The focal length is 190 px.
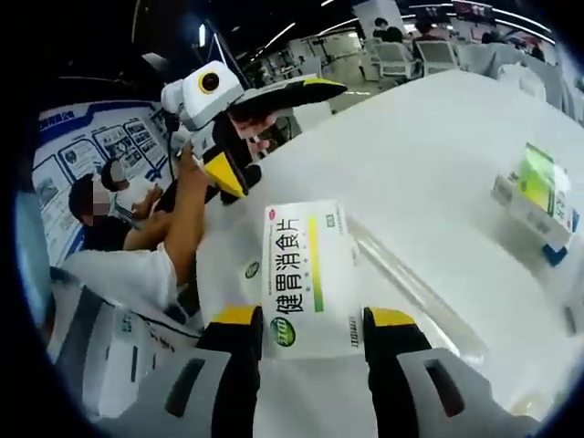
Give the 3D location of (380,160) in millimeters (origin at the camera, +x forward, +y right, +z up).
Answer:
(239, 95, 85)

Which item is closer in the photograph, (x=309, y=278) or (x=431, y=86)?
(x=309, y=278)

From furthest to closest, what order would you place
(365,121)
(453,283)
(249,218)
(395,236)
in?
1. (365,121)
2. (249,218)
3. (395,236)
4. (453,283)

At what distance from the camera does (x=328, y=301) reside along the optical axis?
0.095 meters

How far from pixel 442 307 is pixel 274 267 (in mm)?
124

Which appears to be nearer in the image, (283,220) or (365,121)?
(283,220)

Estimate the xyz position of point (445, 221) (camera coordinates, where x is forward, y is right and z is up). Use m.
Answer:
(0.149, 0.127, 0.002)

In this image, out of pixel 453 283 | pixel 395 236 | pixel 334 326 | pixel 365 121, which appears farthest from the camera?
pixel 365 121

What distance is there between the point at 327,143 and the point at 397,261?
9.83 inches

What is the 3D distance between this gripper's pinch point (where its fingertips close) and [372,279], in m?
0.047

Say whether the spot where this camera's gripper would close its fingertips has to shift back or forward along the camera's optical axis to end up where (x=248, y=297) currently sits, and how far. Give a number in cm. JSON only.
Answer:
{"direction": "forward", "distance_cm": 5.9}

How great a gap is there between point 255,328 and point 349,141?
303 mm

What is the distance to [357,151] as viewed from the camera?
273 millimetres

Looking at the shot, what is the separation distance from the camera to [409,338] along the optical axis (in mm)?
65

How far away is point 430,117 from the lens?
26.4cm

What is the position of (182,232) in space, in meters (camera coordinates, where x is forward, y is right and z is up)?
(0.258, -0.202, -0.014)

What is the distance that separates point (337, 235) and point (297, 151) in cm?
27.6

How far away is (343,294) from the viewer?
97 millimetres

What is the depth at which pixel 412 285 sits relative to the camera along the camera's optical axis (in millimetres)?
131

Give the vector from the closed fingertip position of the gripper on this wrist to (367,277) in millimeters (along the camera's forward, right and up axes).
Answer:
(25, 36, 10)

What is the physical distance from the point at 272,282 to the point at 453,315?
5.16 inches

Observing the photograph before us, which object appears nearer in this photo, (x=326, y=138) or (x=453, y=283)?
(x=453, y=283)

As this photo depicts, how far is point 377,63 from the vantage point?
186.1 cm

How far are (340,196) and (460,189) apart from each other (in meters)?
0.141

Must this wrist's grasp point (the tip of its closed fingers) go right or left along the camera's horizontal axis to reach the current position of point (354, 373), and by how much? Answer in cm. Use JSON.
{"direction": "right", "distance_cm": 2.1}

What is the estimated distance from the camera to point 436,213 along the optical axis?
0.159 m

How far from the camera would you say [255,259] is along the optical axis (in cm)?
21.6
